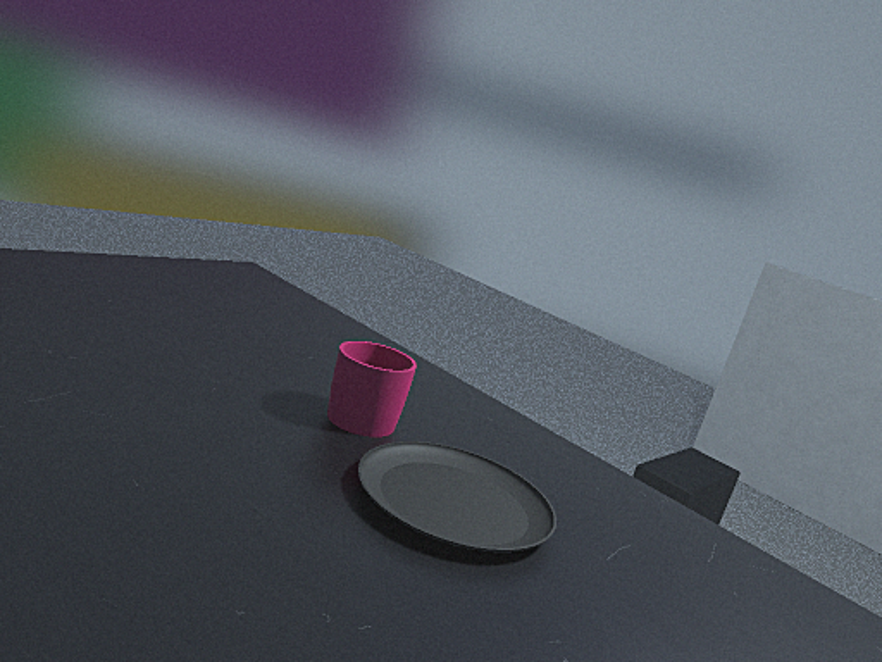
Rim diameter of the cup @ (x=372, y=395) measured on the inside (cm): 5.5 centimeters
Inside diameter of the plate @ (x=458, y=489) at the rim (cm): 13.3 centimeters
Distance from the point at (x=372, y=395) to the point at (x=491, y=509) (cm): 12.2 centimeters
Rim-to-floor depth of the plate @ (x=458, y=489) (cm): 0.8 centimeters
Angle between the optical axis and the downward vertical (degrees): 75 degrees
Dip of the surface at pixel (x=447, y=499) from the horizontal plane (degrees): 0 degrees
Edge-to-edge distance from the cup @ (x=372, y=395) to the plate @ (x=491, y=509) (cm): 2.7 centimeters
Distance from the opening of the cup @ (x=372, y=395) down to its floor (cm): 5.1 centimeters
